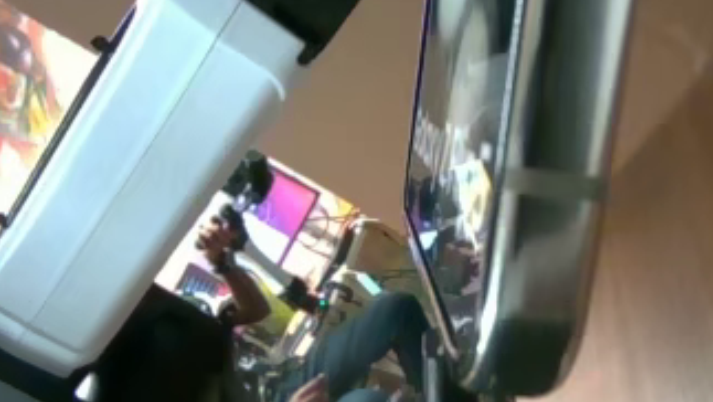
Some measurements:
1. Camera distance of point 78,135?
26.3 centimetres
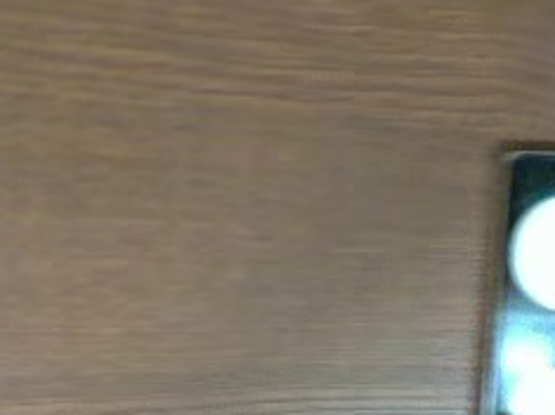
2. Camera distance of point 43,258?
33.6 centimetres
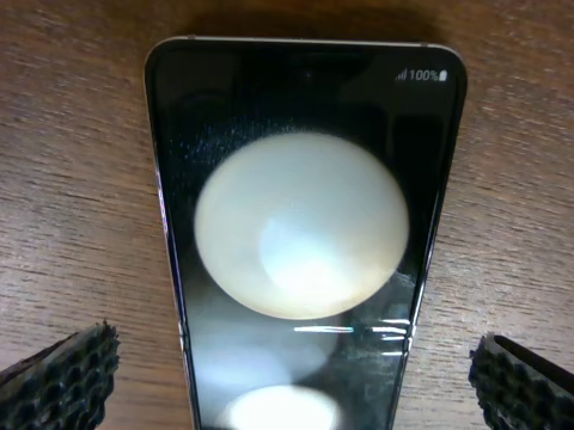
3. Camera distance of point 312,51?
8.4 centimetres
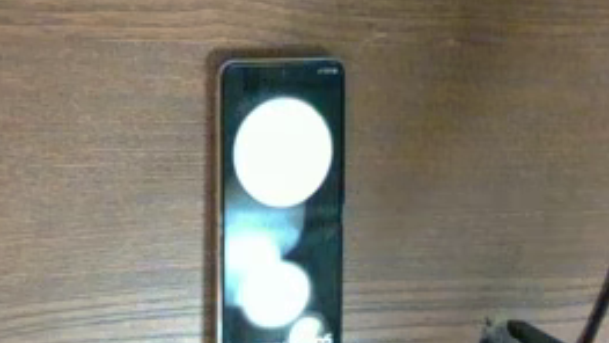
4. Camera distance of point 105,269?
36.6 centimetres
